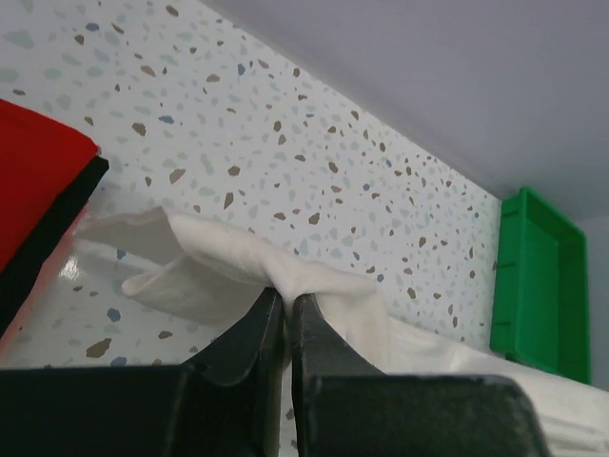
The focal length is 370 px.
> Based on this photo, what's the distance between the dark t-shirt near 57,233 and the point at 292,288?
Approximately 30.5cm.
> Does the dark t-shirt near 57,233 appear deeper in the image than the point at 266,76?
No.
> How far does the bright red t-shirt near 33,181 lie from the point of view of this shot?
Approximately 31.6cm.
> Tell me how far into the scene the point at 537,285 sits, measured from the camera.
Approximately 82.4cm.
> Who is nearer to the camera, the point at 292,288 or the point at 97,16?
The point at 292,288.
